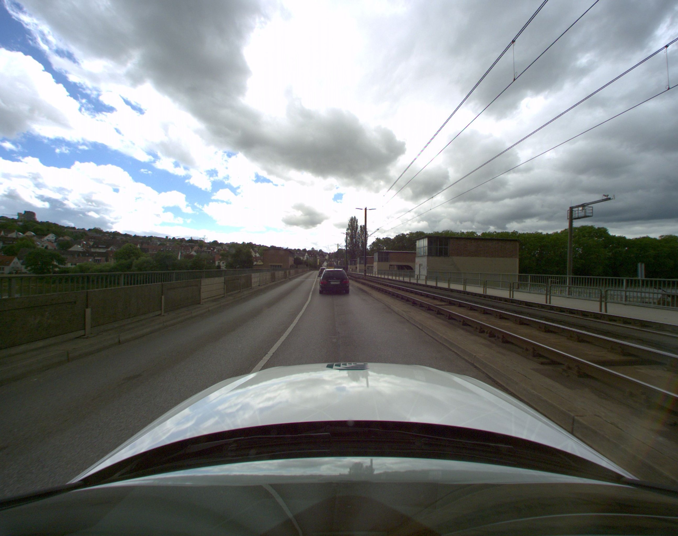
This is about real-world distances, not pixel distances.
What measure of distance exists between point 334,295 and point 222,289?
551 centimetres

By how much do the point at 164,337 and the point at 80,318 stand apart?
4.82ft

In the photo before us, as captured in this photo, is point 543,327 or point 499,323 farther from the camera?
point 499,323

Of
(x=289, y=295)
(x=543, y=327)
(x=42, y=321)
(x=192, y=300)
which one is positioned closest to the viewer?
(x=42, y=321)

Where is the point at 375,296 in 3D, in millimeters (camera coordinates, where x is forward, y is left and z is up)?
(12377, -1555, -1460)

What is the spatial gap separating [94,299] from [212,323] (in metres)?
2.61

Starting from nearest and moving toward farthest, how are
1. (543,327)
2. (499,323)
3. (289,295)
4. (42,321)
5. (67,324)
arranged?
(42,321)
(67,324)
(543,327)
(499,323)
(289,295)

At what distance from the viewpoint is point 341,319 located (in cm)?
748

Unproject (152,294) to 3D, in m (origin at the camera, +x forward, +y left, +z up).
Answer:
(6.83, 5.16, -0.75)

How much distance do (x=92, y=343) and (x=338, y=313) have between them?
591 centimetres

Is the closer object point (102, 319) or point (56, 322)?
point (56, 322)

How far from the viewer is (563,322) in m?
6.12

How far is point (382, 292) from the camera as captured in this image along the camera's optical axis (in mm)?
14565

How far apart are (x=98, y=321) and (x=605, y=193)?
4309 centimetres

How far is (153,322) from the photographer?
6.41m

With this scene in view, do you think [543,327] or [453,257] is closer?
[543,327]

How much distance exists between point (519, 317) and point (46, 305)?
32.8ft

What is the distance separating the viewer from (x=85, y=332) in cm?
499

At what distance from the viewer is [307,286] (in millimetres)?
19955

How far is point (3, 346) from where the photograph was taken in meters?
3.81

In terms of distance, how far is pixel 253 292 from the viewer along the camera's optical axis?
1428cm

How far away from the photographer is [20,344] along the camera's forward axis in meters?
4.00

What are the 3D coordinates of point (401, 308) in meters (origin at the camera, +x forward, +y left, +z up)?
(8.41, -1.90, -1.39)
